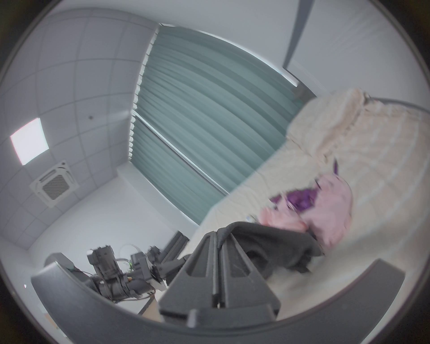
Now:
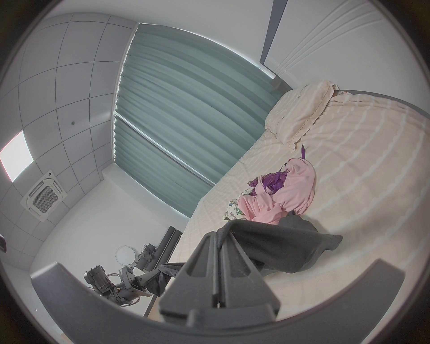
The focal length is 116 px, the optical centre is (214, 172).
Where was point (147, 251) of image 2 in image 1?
[151, 253]
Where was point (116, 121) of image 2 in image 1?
[135, 120]
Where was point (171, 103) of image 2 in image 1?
[190, 106]
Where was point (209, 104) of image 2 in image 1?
[228, 110]
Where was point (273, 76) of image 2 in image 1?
[296, 83]
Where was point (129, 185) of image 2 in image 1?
[141, 185]
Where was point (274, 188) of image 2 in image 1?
[300, 206]
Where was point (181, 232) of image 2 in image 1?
[187, 239]
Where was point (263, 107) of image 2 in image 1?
[284, 115]
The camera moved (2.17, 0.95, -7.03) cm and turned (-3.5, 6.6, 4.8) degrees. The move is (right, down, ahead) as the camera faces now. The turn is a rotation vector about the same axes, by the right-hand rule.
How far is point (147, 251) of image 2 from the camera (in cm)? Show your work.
Same point in image 1: (151, 253)
Lens distortion: too large to triangulate
Depth by eye: about 197.3 cm
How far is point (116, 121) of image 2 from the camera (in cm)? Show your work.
Same point in image 1: (135, 120)
Lens distortion: too large to triangulate
Depth by eye: about 191.1 cm
